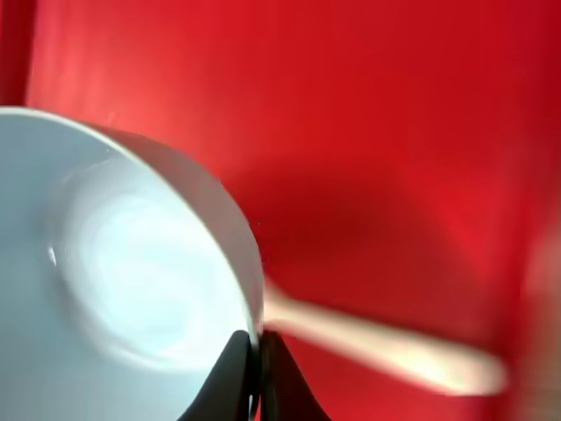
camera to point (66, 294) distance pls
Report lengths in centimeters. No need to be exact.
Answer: about 14 centimeters
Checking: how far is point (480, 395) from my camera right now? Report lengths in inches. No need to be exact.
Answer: about 7 inches
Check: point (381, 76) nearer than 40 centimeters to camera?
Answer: yes
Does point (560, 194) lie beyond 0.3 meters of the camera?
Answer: no
